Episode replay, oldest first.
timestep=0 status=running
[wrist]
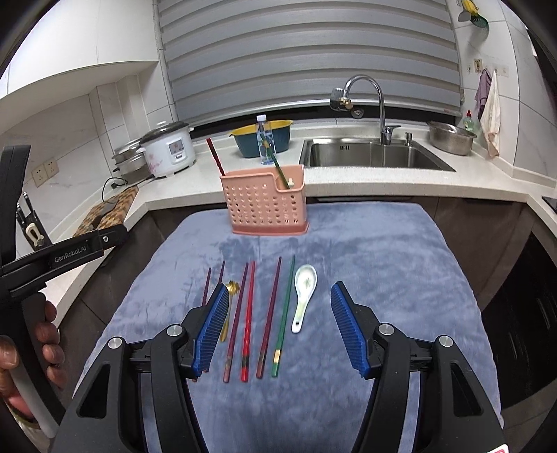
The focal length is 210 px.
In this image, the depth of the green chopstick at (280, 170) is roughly 18.7 inches.
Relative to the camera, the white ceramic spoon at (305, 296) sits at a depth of 13.1 inches.
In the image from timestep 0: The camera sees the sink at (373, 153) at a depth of 36.8 inches.
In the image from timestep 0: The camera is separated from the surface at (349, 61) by 30.5 inches.
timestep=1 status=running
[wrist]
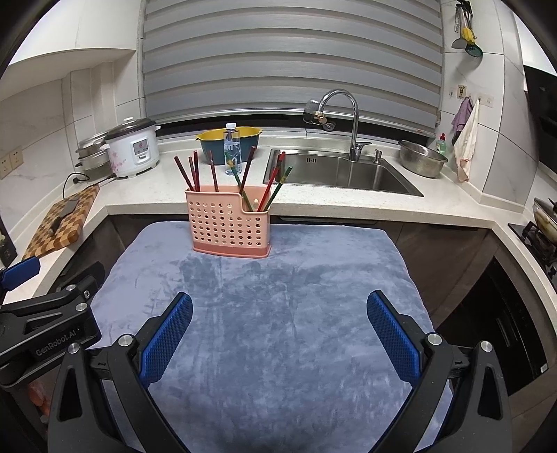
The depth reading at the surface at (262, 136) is 39.5 inches.
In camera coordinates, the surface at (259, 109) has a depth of 37.6 inches.
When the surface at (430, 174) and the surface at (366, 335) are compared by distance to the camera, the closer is the surface at (366, 335).
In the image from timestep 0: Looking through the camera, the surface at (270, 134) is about 27.4 inches away.
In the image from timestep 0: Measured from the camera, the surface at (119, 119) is 35.8 inches away.
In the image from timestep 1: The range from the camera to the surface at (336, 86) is 34.1 inches.
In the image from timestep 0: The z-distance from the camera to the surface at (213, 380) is 9.4 inches.
